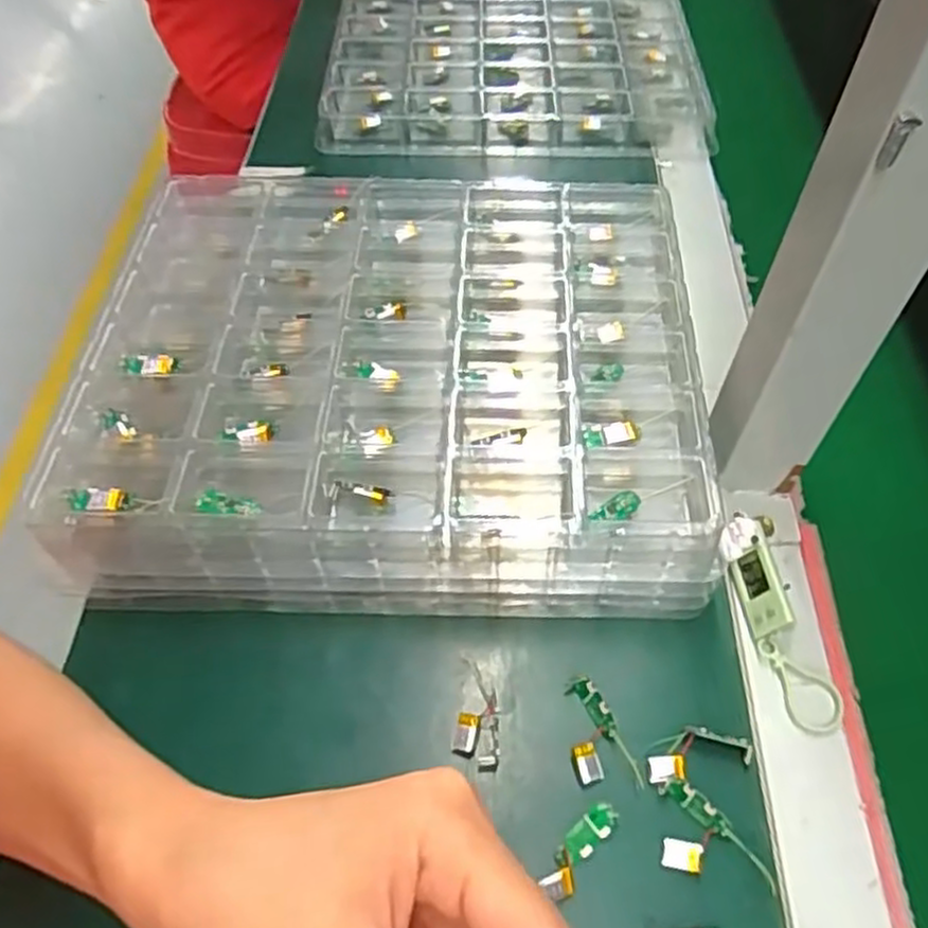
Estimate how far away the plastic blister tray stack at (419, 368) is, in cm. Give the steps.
Opposite edges: (29, 495), (723, 508)
Physical span ~ 36.7 cm
Apparent span = sqrt((723 - 29)**2 + (508 - 495)**2) = 694 px
Focal length ~ 780 px
Depth = focal length * physical span / apparent span = 780 * 36.7 / 694 = 41.2 cm
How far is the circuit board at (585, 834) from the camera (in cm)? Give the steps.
Opposite edges: (612, 806), (564, 860)
Physical span ~ 2.8 cm
Apparent span = sqrt((612 - 564)**2 + (860 - 806)**2) = 72 px
Depth = focal length * physical span / apparent span = 780 * 2.8 / 72 = 30.3 cm
